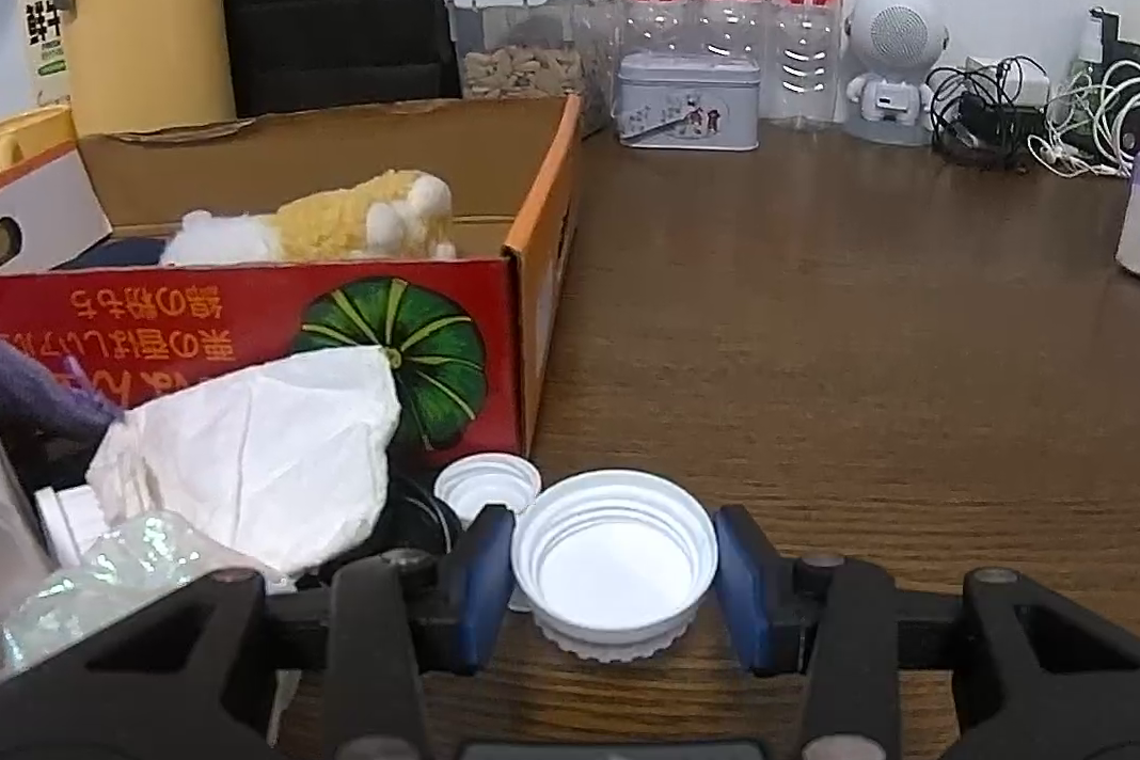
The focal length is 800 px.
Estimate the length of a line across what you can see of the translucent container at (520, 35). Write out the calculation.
Real size ≈ 11.9 cm
Edge pixels: (458, 55), (613, 55)
Size in pixels = 613 - 458 = 155 px
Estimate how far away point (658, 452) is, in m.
0.25
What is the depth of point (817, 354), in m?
0.30
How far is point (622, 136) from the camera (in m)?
0.58
